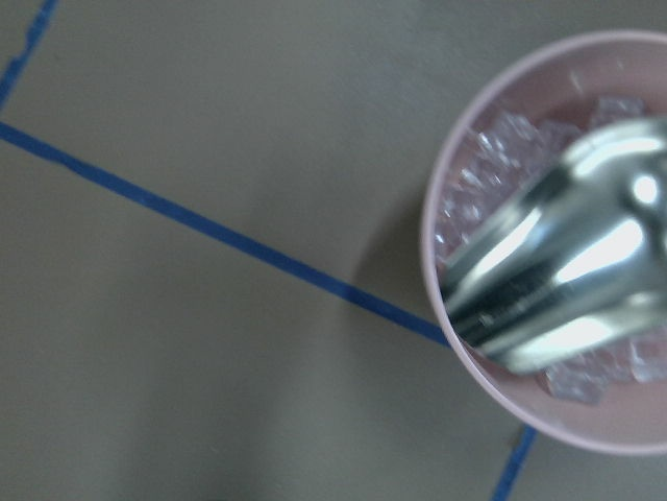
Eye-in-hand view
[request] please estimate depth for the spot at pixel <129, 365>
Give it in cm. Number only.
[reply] 30.5
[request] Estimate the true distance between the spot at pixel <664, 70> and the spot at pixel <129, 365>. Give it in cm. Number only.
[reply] 34.3
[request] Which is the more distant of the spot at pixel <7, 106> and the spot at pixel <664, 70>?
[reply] spot at pixel <7, 106>
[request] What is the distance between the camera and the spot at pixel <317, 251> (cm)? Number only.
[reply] 31.4
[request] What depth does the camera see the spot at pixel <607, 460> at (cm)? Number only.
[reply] 31.9
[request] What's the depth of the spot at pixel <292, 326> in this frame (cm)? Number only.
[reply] 31.1
